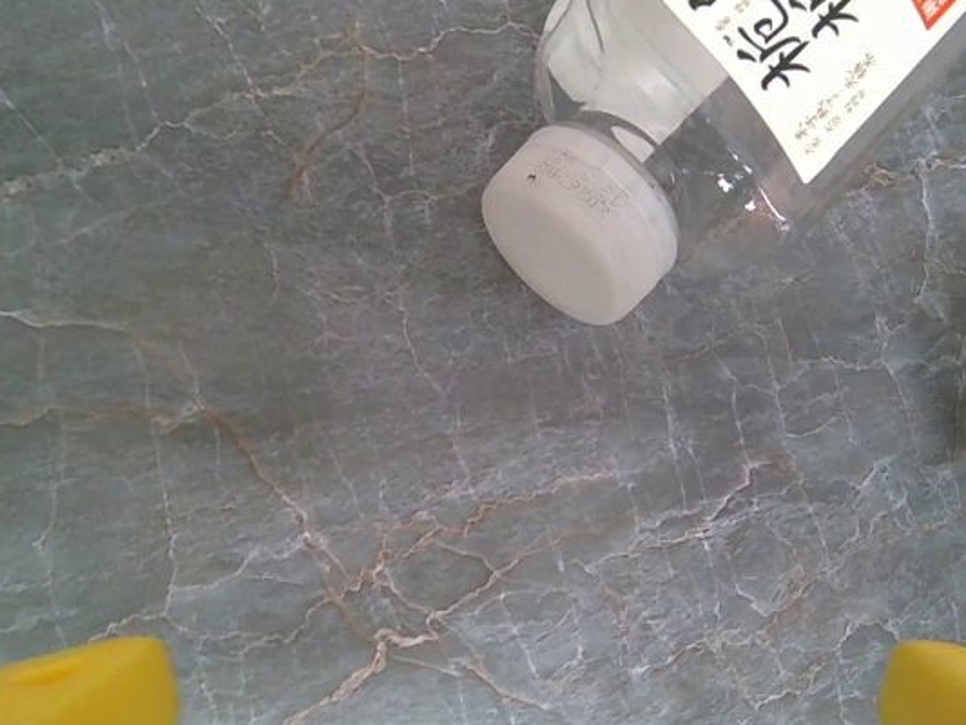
* **tool tip to the labelled bottle at (709, 98):** 4.3 inches
